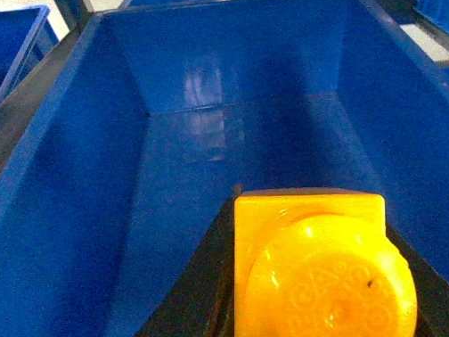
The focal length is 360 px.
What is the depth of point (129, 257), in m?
0.402
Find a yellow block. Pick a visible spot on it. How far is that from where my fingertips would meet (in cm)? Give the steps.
Where the fingertips would meet: at (293, 211), depth: about 10.0 cm
Yellow block: at (325, 275), depth: about 6.1 cm
Forward = object depth - fingertip depth = 6.1 - 10.0 = -3.9 cm
Right of the fingertips: about 0.2 cm
Down from the fingertips: about 0.2 cm
Straight-line distance = sqrt(forward^2 + right^2 + down^2) = sqrt((-3.9)^2 + 0.2^2 + 0.2^2) = 3.9 cm
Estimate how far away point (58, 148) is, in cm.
30.5
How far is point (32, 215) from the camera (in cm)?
25.6
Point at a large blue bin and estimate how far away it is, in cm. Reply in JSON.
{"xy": [236, 133], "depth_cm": 54.0}
